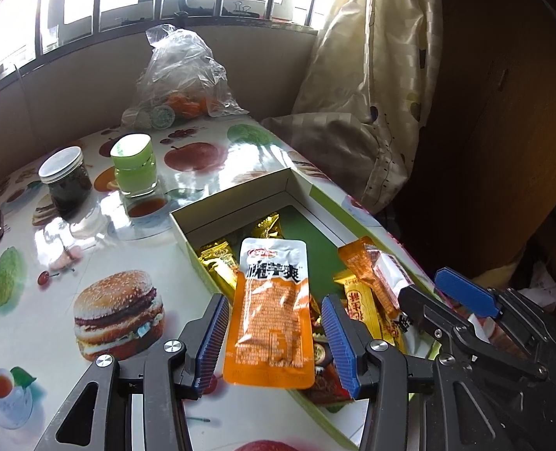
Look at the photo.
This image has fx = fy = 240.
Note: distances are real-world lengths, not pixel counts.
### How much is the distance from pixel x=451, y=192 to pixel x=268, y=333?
The actual distance between pixel x=451, y=192 and pixel x=268, y=333 is close to 89.0 cm.

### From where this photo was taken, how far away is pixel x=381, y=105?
Judging by eye, pixel x=381, y=105 is 48.7 cm from the camera.

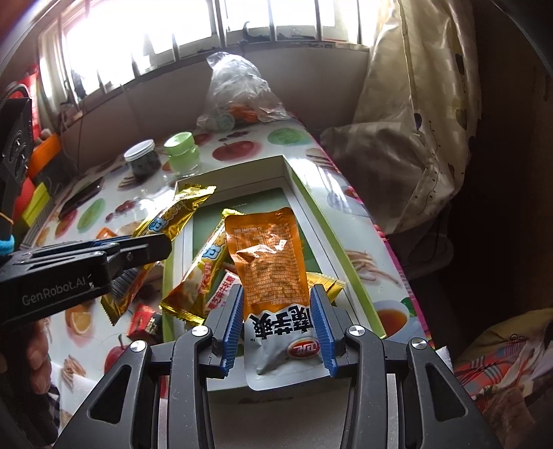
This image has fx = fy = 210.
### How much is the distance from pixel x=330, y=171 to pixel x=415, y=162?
The actual distance between pixel x=330, y=171 and pixel x=415, y=162 is close to 32.5 cm.

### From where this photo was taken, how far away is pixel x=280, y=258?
Judging by eye, pixel x=280, y=258 is 13.8 cm from the camera.

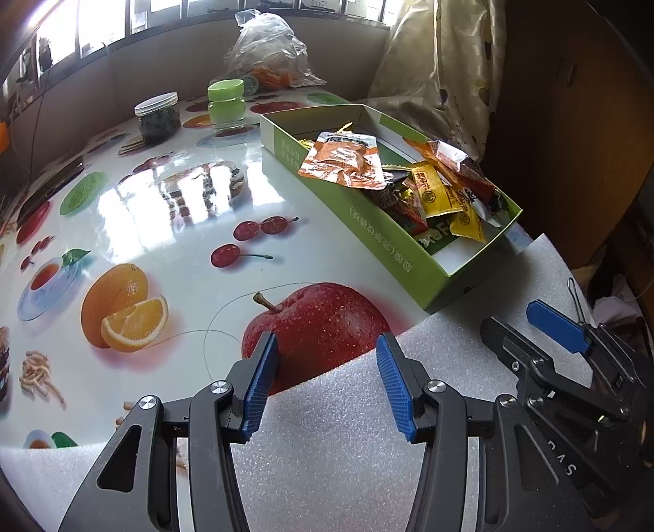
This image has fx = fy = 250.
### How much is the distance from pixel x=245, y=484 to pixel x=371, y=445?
The actual distance between pixel x=245, y=484 and pixel x=371, y=445 is close to 6.1 cm.

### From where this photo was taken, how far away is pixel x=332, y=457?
Judging by eye, pixel x=332, y=457 is 9.1 cm from the camera.

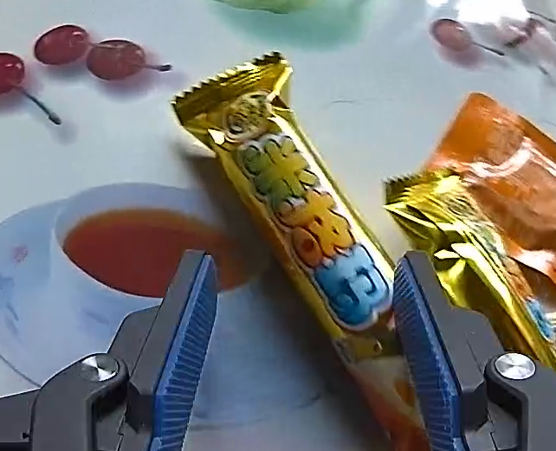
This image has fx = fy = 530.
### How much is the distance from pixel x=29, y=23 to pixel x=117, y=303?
The actual distance between pixel x=29, y=23 and pixel x=117, y=303 is close to 10.3 cm.

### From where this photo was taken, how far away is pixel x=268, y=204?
Judging by eye, pixel x=268, y=204 is 13.7 cm from the camera.

